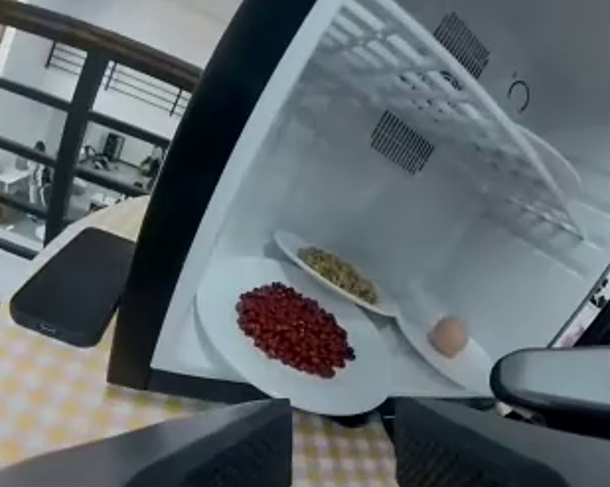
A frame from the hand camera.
Question: Depth difference? pixel (385,257) vs. the red plate at (295,330). Give it in m.
Answer: 0.21 m

Question: distance camera pixel (431,213)
Give it in m.
Answer: 0.40 m

Question: At what distance from the camera does pixel (474,391) appear in m?
Answer: 0.25 m

Question: What distance is pixel (324,146) from the camera at in m?
Answer: 0.32 m

